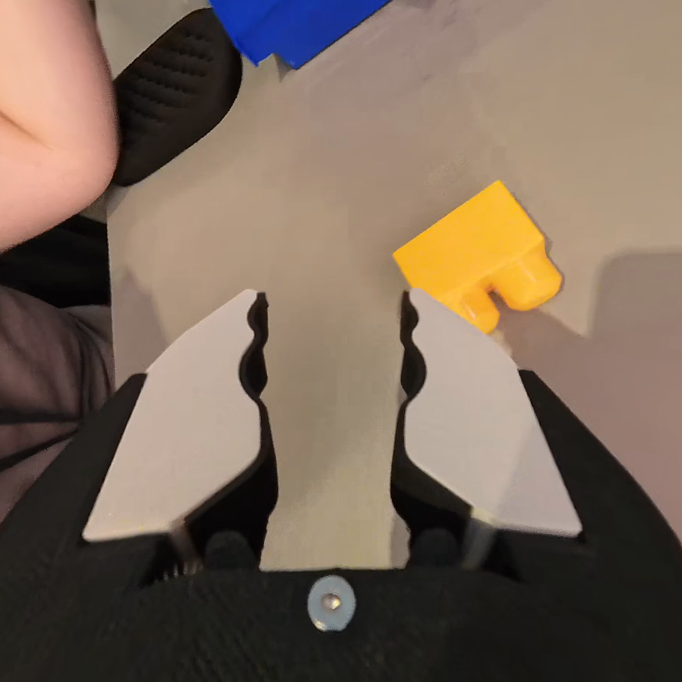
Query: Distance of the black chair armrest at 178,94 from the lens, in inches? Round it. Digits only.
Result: 14
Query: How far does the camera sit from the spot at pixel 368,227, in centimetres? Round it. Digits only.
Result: 26
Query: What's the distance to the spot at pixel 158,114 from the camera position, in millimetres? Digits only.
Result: 361
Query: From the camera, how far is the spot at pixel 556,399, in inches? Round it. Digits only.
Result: 3
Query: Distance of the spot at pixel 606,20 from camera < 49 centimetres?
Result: Yes.
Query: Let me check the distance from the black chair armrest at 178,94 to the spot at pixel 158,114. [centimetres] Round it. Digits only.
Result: 3
